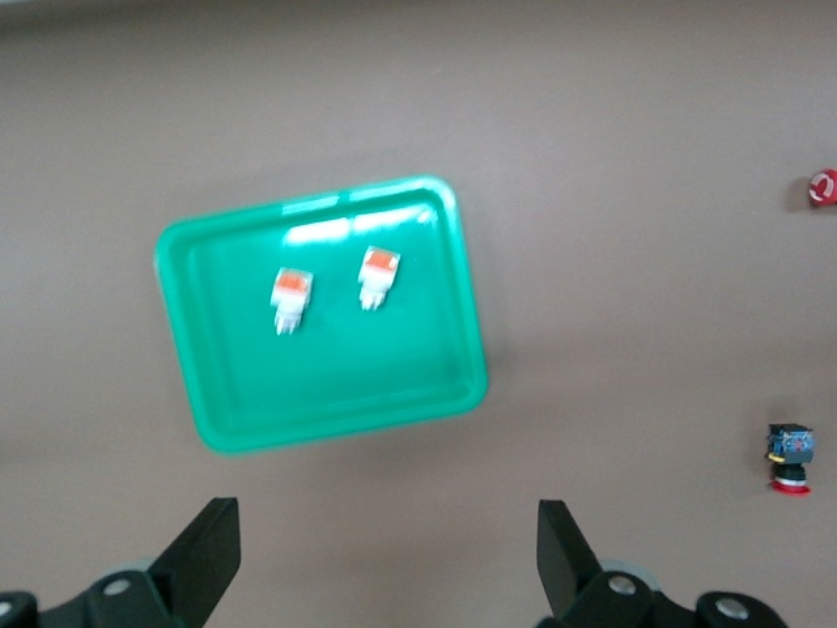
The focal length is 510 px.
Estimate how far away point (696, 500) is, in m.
0.605
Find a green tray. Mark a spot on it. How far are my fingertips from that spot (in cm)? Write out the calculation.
Where the fingertips would meet: at (390, 511), depth: about 16.4 cm
Green tray: at (402, 363), depth: about 58.5 cm
Ahead = object depth - fingertip depth = 58.5 - 16.4 = 42.1 cm
Right of the fingertips: about -1.3 cm
Down from the fingertips: about -1.2 cm
Total distance = sqrt(ahead^2 + right^2 + down^2) = sqrt(42.1^2 + (-1.3)^2 + (-1.2)^2) = 42.1 cm
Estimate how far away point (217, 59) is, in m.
0.552
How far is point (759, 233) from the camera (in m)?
0.572
